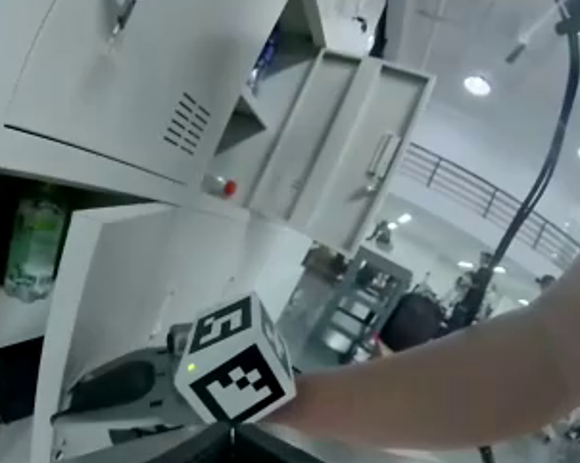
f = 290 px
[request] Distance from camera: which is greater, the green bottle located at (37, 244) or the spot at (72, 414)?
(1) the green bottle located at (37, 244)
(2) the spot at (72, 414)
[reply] 1
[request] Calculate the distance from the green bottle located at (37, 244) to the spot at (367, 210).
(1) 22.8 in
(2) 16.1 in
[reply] 1
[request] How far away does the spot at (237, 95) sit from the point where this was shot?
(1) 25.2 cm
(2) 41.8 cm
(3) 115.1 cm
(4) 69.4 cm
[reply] 2
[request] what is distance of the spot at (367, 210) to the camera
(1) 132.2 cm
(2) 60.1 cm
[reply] 2
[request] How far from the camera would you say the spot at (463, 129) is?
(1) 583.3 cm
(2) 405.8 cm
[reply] 1
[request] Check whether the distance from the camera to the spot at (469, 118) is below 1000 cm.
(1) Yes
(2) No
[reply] 1
